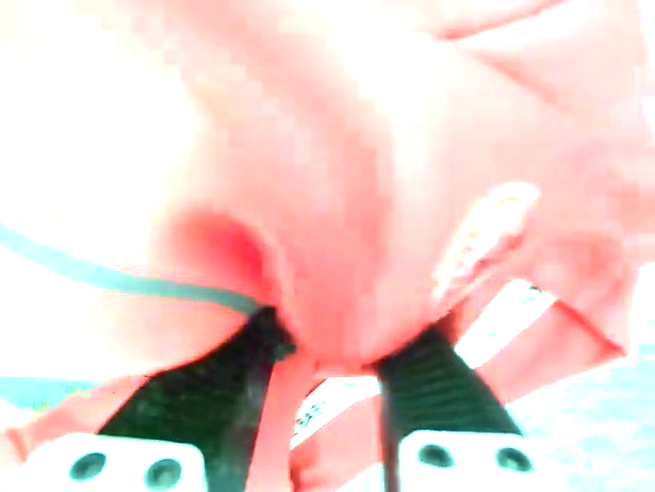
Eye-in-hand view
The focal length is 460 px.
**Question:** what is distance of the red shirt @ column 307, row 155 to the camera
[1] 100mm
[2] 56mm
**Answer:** 1

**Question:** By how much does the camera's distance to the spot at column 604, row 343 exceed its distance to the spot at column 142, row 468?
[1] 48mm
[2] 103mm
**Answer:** 1

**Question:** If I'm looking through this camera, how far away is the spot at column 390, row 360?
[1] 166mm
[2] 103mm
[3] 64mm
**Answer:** 2

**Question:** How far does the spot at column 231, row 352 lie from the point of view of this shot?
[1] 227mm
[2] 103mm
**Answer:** 2

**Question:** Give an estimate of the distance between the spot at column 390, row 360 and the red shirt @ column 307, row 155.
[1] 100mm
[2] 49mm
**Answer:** 2

